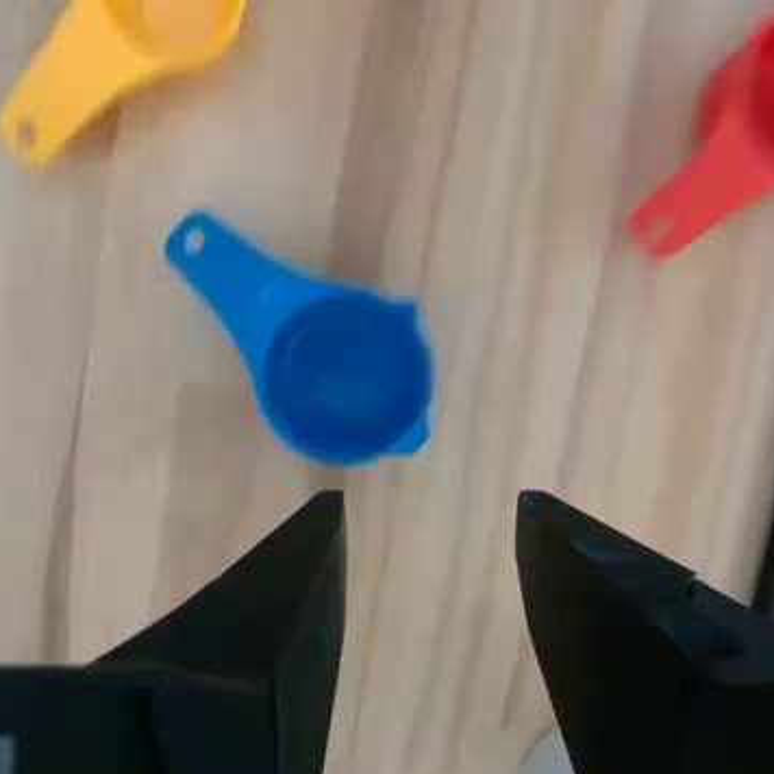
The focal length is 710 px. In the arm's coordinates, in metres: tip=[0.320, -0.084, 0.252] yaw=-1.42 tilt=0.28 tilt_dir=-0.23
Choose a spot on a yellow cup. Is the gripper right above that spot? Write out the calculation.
Yellow cup: at (125, 42)
Going straight down, the gripper lands at: (342, 384)
Error right in the image ≈ -0.096 m
Error up in the image ≈ 0.150 m
Image right, in the arm's axes = (cos(yaw), sin(yaw)) = (cos(-1.42), sin(-1.42)) = (0.150, -0.989)
Image up, in the arm's axes = (-sin(yaw), cos(yaw)) = (0.989, 0.150)
Move = error right × image right + error up × image up = -0.096 × (0.150, -0.989) + 0.150 × (0.989, 0.150) = (0.134, 0.117) m
Goal = tip + move = (0.320, -0.084) + (0.134, 0.117) = (0.454, 0.033) m
Length of the move = √(0.134² + 0.117²) = 0.178 m
Lined up (within 0.02 m)? 0.178 ≥ 0.02, so no
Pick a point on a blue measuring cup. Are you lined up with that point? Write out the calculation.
Blue measuring cup: at (327, 338)
Going straight down, the gripper lands at: (342, 384)
Error right in the image ≈ -0.008 m
Error up in the image ≈ 0.023 m
Image right, in the arm's axes = (cos(yaw), sin(yaw)) = (cos(-1.42), sin(-1.42)) = (0.150, -0.989)
Image up, in the arm's axes = (-sin(yaw), cos(yaw)) = (0.989, 0.150)
Move = error right × image right + error up × image up = -0.008 × (0.150, -0.989) + 0.023 × (0.989, 0.150) = (0.022, 0.011) m
Goal = tip + move = (0.320, -0.084) + (0.022, 0.011) = (0.342, -0.073) m
Length of the move = √(0.022² + 0.011²) = 0.025 m
Lined up (within 0.02 m)? 0.025 ≥ 0.02, so no
